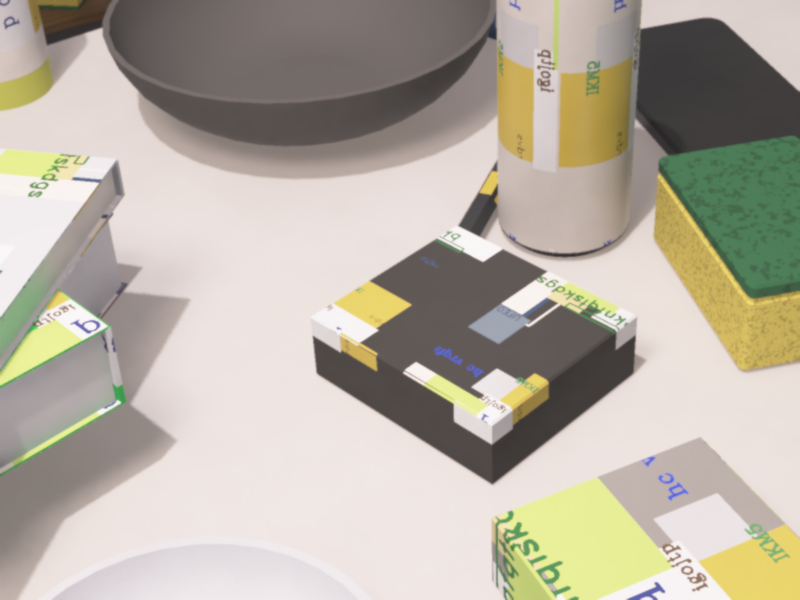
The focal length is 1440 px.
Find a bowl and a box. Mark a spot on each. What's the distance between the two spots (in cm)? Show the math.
Bowl: pixel (295, 62), depth ≈ 70.7 cm
Box: pixel (475, 350), depth ≈ 48.5 cm
Difference in the image plane ≈ 15.4 cm
Depth difference = 70.7 − 48.5 = 22.2 cm
Distance = √(difference in the image plane² + depth difference²) = √(15.4² + 22.2²) = 27.0 cm
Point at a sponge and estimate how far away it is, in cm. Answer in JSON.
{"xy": [737, 243], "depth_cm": 50.8}
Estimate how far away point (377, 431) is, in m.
0.496
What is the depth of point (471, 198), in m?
0.610
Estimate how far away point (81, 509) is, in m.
0.473
